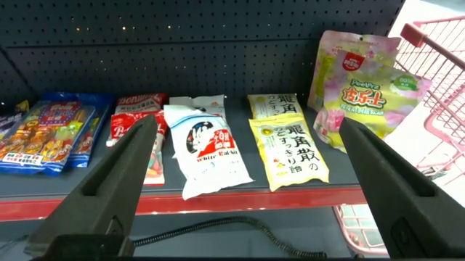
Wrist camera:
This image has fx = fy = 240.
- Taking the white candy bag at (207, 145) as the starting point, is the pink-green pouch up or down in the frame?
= up
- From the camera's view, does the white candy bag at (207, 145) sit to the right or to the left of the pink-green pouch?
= left
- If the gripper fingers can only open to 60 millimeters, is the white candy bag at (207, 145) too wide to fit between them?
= Yes
